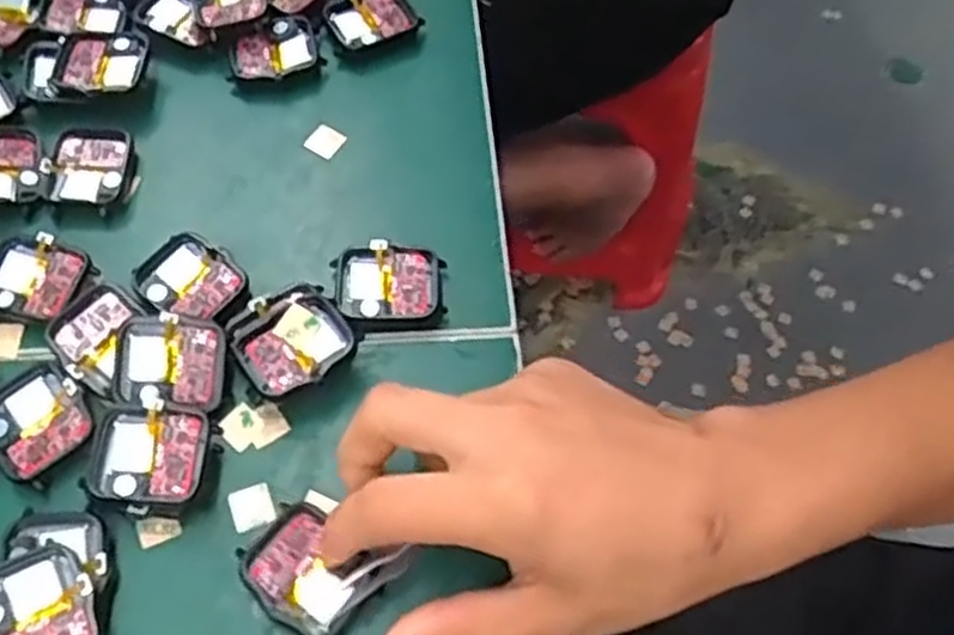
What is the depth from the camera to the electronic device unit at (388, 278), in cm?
37.8
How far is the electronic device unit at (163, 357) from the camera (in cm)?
35.0
